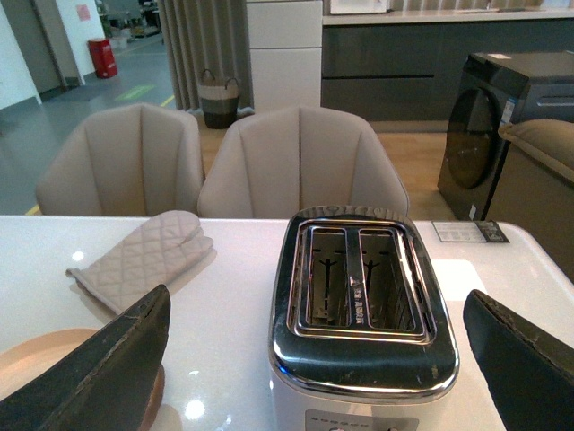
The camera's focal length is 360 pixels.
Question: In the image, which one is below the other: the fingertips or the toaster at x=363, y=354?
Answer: In the image, the toaster at x=363, y=354 is below the fingertips.

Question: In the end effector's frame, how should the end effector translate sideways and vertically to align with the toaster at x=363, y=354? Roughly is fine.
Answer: Shift 5 cm right and 15 cm down.

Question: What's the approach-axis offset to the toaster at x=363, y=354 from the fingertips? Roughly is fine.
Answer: Roughly 11 cm.

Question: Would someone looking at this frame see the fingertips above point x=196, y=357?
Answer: Yes.

